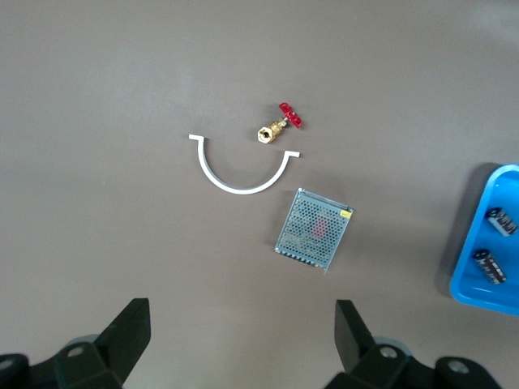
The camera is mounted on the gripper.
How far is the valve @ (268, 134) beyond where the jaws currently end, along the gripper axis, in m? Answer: 0.404 meters.
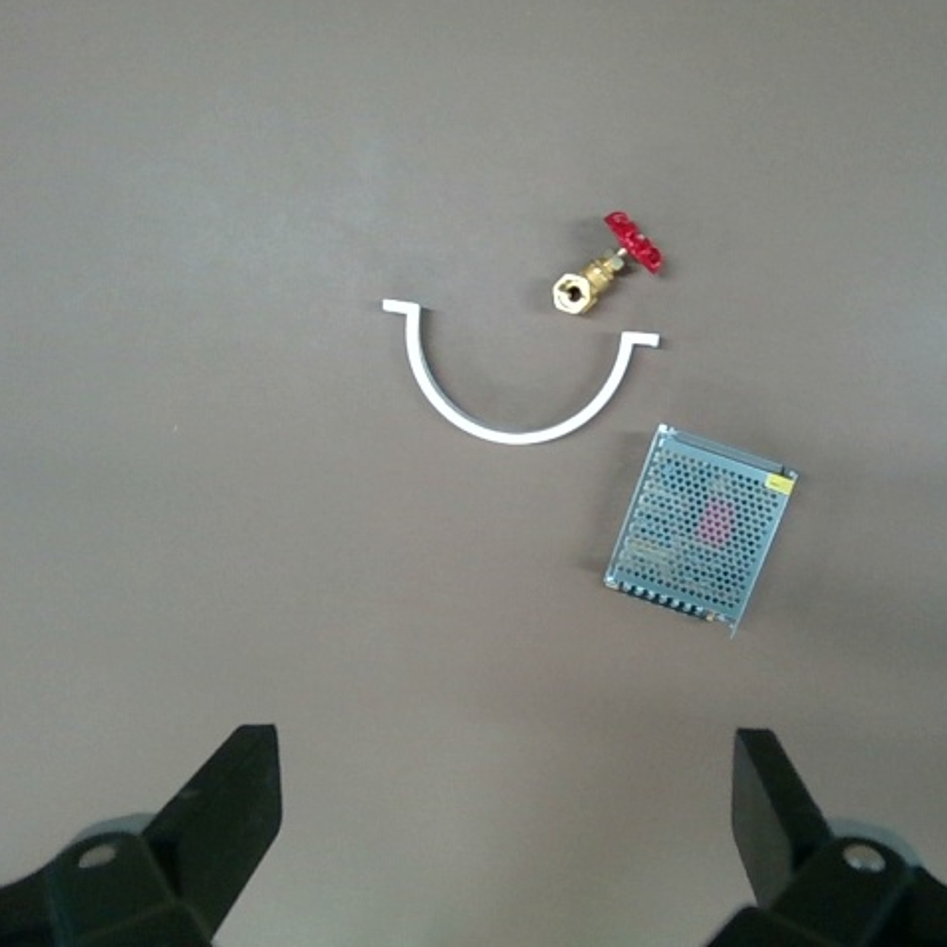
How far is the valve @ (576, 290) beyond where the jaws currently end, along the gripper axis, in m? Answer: 0.397 meters.
